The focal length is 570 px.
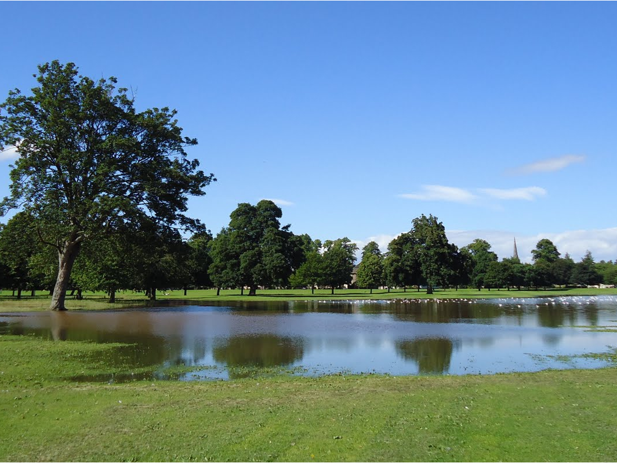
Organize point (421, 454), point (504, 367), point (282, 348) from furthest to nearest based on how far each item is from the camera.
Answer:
point (282, 348), point (504, 367), point (421, 454)

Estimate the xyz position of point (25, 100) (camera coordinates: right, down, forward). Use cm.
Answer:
(-2182, -1013, 4403)

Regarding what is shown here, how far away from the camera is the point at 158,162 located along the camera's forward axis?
4686 cm

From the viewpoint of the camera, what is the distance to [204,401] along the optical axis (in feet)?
38.2

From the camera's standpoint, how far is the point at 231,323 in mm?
32783

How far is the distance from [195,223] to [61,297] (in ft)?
39.9

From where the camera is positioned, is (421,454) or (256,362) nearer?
(421,454)

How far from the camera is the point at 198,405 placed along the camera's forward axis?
11.3 meters

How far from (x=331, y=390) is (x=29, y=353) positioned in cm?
1161

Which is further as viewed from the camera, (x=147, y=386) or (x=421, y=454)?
(x=147, y=386)

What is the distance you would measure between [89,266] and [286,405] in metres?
52.3

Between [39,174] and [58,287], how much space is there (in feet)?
29.5

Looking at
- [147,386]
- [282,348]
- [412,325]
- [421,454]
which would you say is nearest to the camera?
[421,454]

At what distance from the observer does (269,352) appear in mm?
20154

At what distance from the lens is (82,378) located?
48.2ft

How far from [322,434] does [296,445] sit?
0.68 metres

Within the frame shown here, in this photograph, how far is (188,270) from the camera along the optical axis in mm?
62223

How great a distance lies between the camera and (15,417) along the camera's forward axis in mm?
10261

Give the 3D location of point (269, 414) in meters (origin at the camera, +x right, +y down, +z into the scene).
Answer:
(-0.72, 3.34, 10.47)

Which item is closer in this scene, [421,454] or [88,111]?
[421,454]

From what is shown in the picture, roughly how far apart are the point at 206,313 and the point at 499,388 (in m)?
31.6

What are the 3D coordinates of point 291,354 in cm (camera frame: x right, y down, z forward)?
(-57, 422, 1976)

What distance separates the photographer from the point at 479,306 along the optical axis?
5323 centimetres
